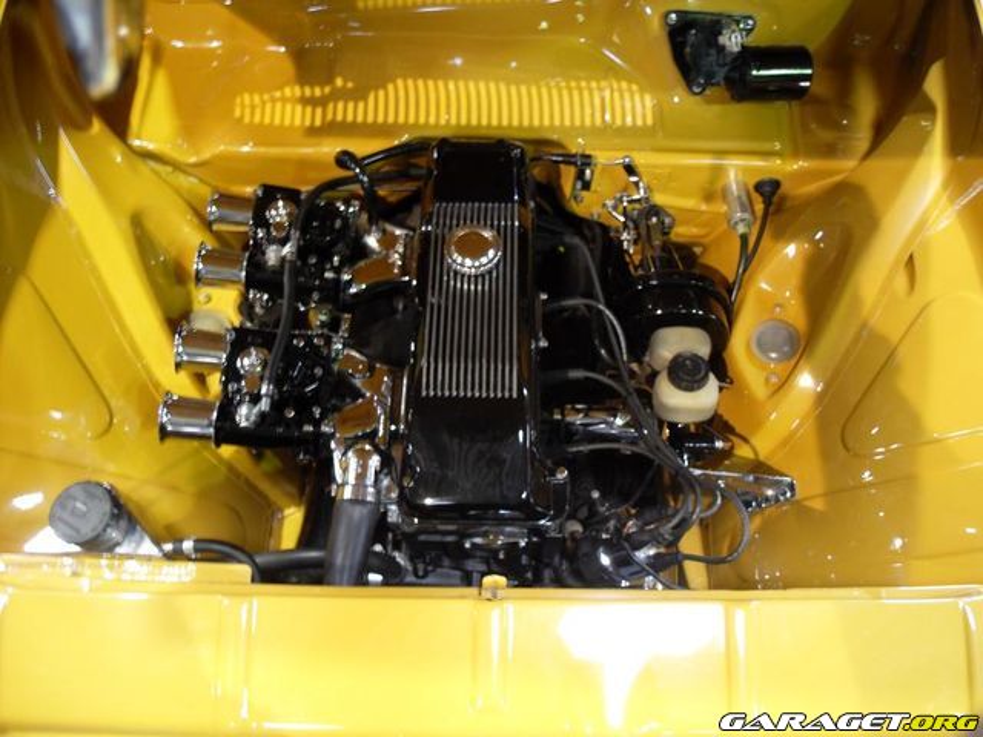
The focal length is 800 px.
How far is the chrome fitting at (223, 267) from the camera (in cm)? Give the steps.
Edge pixels: (194, 264), (246, 264)
Actual span ≈ 6.5 cm
Span in the image = 246 − 194 = 52 px
Depth = focal length × actual span / span in the image = 800 × 6.5 / 52 = 100.0 cm
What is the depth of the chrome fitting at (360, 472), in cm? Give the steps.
Edge pixels: (360, 441), (360, 501)
Actual span ≈ 6.3 cm
Span in the image = 501 − 441 = 60 px
Depth = focal length × actual span / span in the image = 800 × 6.3 / 60 = 84.0 cm
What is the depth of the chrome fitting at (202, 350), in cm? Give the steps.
Edge pixels: (173, 345), (230, 345)
Actual span ≈ 6.6 cm
Span in the image = 230 − 173 = 57 px
Depth = focal length × actual span / span in the image = 800 × 6.6 / 57 = 92.6 cm
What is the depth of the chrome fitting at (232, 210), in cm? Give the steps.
Edge pixels: (205, 211), (252, 211)
Actual span ≈ 6.1 cm
Span in the image = 252 − 205 = 47 px
Depth = focal length × actual span / span in the image = 800 × 6.1 / 47 = 103.8 cm
